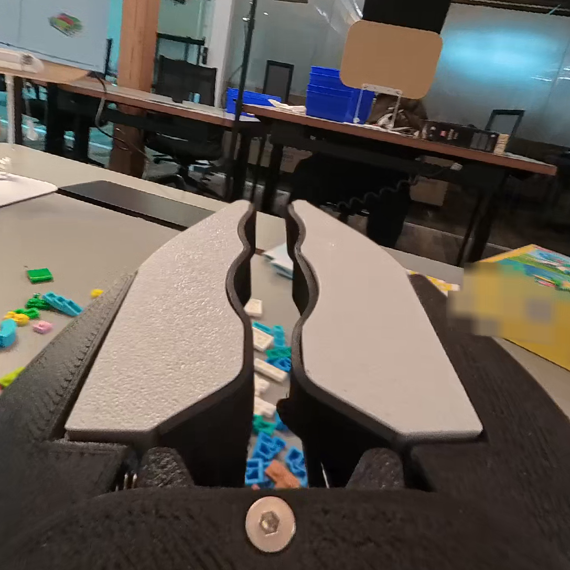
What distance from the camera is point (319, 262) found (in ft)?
0.32

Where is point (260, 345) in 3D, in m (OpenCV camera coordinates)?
(-0.019, 0.041, 0.322)

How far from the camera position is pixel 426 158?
5.380 feet

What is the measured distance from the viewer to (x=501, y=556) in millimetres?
52

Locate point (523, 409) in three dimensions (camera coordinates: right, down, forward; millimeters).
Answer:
(37, 18, 70)

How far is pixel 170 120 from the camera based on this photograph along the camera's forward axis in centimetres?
189.5

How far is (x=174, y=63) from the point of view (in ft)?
9.54

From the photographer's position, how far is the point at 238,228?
10.8 centimetres

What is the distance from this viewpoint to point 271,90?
2586 mm

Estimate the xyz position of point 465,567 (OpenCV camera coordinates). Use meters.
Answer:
(0.019, 0.030, 0.051)

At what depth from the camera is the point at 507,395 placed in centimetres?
7.2

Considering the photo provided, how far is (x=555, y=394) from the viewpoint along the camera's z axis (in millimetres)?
356
